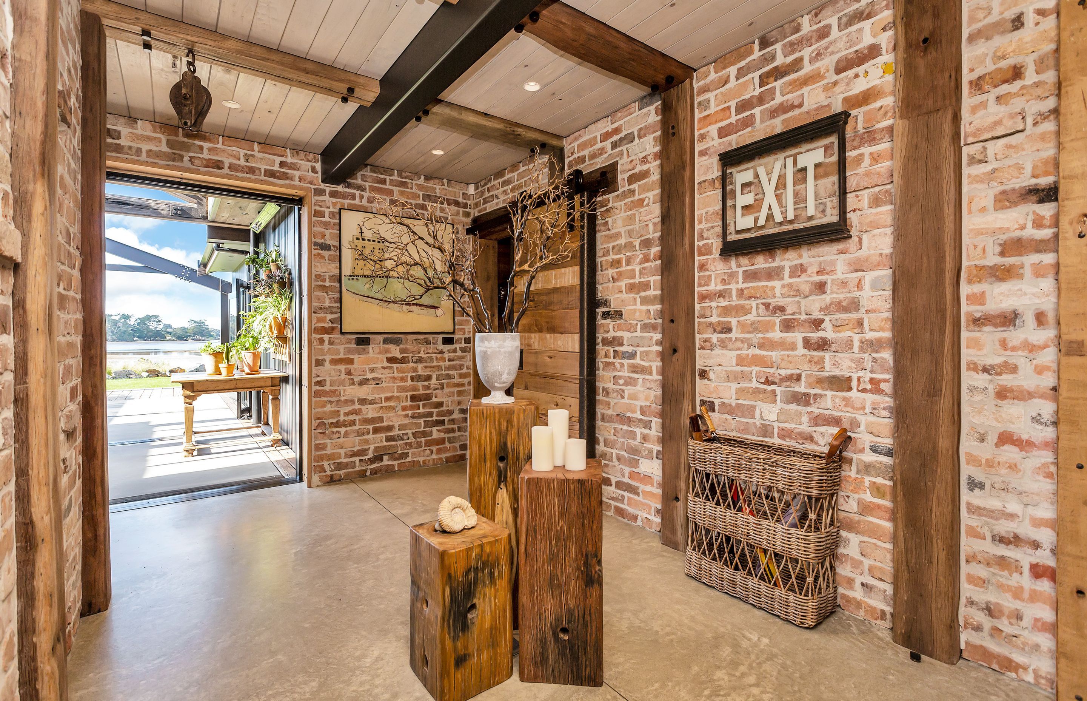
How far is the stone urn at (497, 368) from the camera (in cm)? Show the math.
Edge pixels: (497, 333), (498, 404)
Real span ≈ 24.6 cm
Apparent span = √((498 - 497)² + (404 - 333)²) = 71 px
Focal length ≈ 510 px
Depth = focal length · real span / apparent span = 510 · 24.6 / 71 = 176.7 cm
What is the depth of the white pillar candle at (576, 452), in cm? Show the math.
Edge pixels: (575, 438), (575, 470)
Real span ≈ 10.2 cm
Apparent span = 470 - 438 = 32 px
Depth = focal length · real span / apparent span = 510 · 10.2 / 32 = 162.6 cm
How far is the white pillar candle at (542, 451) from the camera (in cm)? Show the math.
Edge pixels: (542, 425), (542, 471)
Real span ≈ 14.5 cm
Apparent span = 471 - 425 = 46 px
Depth = focal length · real span / apparent span = 510 · 14.5 / 46 = 160.8 cm
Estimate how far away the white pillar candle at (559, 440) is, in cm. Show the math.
Edge pixels: (558, 409), (558, 466)
Real span ≈ 18.8 cm
Apparent span = 466 - 409 = 57 px
Depth = focal length · real span / apparent span = 510 · 18.8 / 57 = 168.2 cm
